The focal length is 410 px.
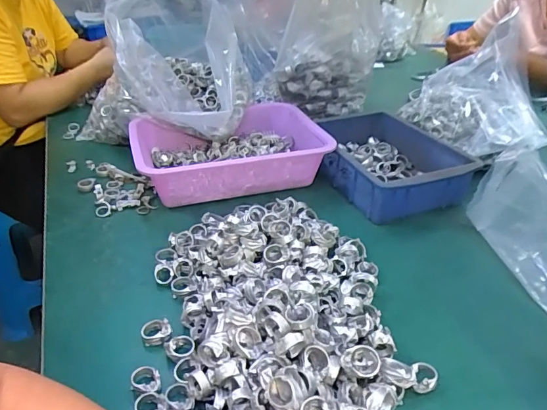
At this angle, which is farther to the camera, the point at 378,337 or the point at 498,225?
the point at 498,225

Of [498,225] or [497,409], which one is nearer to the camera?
[497,409]

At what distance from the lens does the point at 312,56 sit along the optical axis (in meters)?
0.775

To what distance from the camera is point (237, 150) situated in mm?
684

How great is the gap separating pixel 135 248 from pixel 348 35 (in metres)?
0.526

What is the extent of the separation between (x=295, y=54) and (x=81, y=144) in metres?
0.445

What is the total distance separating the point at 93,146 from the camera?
0.776 m

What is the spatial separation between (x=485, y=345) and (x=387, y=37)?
1.159 meters

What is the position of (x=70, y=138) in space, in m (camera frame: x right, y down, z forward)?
(-0.409, -0.133, 0.807)

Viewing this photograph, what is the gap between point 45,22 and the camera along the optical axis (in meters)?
1.003

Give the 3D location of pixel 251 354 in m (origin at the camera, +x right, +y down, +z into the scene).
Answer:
(-0.019, 0.127, 0.351)

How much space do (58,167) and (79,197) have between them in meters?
0.120

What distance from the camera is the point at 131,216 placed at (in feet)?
1.940

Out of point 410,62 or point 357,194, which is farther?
point 410,62

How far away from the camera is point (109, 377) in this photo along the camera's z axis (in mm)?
374

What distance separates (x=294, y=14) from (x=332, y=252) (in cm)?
53.5

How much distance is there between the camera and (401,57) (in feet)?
4.404

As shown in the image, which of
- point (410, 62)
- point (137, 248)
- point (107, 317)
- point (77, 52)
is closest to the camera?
point (107, 317)

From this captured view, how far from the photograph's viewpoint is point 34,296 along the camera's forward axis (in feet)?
3.908

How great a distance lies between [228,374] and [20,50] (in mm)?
844

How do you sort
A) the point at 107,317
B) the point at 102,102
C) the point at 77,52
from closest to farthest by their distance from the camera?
the point at 107,317
the point at 102,102
the point at 77,52

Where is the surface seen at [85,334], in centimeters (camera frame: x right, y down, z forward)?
(-19.6, 13.4, 41.7)

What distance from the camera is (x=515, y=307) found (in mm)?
475
